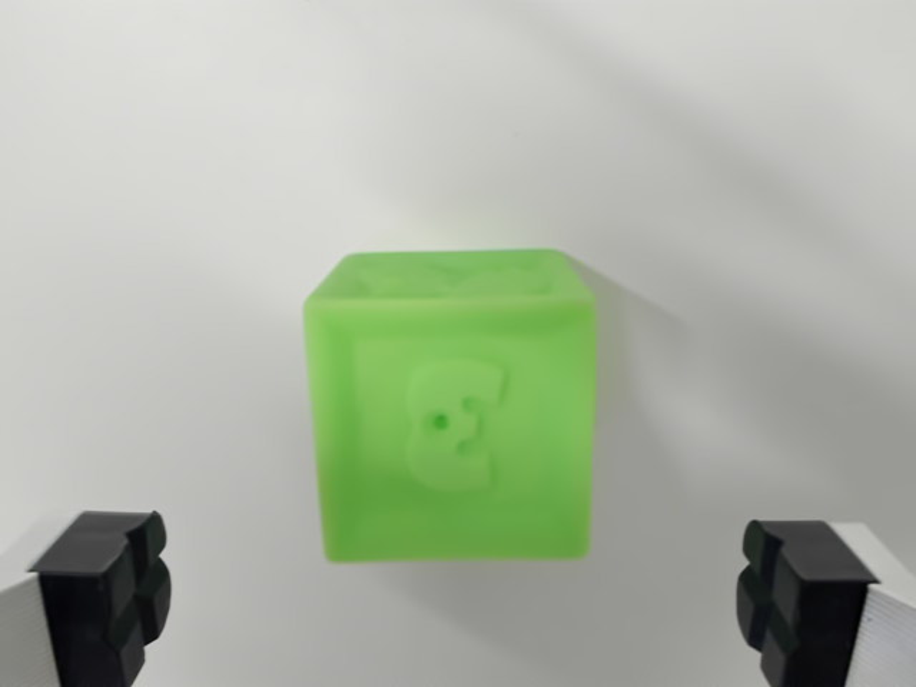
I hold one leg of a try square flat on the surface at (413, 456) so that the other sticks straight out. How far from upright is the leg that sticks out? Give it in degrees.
3 deg
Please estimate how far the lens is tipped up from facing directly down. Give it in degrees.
16 deg
